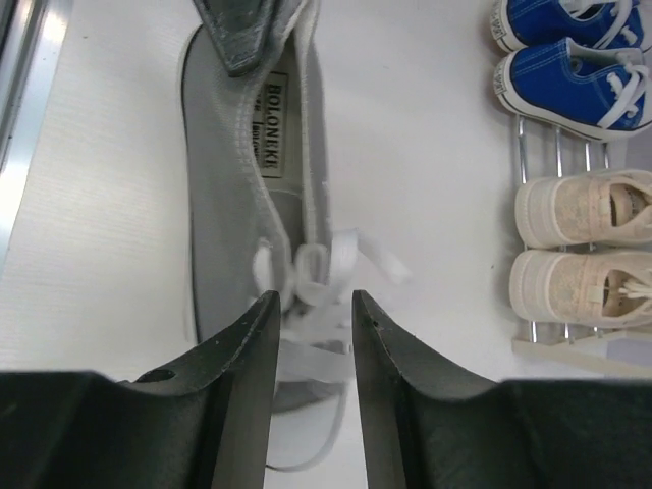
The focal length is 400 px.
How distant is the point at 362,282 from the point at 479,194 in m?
0.186

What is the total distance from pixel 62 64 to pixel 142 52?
5.8 cm

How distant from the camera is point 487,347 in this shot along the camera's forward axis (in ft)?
1.521

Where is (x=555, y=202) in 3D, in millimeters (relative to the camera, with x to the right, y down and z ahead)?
(236, -47, 406)

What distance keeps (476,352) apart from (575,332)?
13.6cm

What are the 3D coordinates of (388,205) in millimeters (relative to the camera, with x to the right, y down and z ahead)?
(65, -44, 411)

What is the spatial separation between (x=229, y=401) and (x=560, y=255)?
0.430 m

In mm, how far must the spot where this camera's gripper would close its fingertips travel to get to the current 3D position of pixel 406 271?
282

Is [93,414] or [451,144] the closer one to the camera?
[93,414]

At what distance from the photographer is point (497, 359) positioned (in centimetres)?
46.9

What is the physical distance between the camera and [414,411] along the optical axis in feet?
0.183

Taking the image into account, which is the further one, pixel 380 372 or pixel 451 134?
pixel 451 134

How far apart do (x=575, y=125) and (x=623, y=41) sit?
105 millimetres

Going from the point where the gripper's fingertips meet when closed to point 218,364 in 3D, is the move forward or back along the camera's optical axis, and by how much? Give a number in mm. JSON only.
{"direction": "back", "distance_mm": 68}

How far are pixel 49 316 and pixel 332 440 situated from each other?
262 millimetres

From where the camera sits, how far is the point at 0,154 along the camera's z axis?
0.277 m

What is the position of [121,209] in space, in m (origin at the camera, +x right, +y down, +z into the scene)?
(-0.158, -0.030, 0.308)

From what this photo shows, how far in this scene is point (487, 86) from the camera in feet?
1.556

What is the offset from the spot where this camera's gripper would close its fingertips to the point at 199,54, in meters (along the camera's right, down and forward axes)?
(-0.044, -0.093, 0.001)

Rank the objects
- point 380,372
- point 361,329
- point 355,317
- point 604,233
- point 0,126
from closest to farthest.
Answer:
point 380,372
point 361,329
point 355,317
point 0,126
point 604,233

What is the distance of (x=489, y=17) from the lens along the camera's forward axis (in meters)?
0.479

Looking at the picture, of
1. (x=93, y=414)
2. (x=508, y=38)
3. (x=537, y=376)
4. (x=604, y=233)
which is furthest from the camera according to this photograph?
(x=537, y=376)

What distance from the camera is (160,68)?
322 millimetres

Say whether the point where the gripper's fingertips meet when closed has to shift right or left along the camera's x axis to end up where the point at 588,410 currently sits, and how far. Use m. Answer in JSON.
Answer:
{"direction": "right", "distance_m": 0.025}

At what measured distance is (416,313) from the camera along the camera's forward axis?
0.422 meters

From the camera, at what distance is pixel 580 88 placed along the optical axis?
422mm

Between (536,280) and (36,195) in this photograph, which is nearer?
(36,195)
